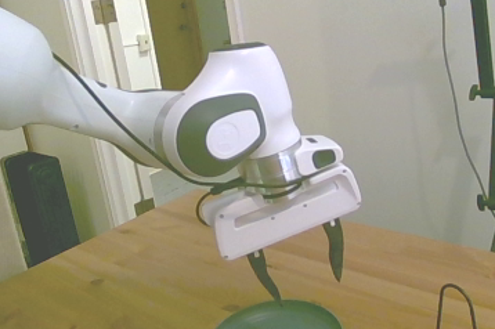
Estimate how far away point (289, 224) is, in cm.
69.7
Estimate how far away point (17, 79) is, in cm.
44.2
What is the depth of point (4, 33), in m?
0.436
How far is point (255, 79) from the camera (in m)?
0.614
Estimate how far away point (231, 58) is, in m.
0.607
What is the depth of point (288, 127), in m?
0.650
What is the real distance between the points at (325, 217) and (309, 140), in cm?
10.3
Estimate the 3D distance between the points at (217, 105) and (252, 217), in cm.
17.7
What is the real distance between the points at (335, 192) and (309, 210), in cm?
4.1
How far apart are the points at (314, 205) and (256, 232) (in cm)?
8.2
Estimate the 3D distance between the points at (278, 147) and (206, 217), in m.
0.131
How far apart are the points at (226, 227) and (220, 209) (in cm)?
2.5
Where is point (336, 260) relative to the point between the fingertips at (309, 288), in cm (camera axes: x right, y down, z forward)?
3.7, -4.0, -1.0
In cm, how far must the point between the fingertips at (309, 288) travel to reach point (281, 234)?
10.5
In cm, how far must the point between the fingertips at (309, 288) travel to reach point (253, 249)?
10.9
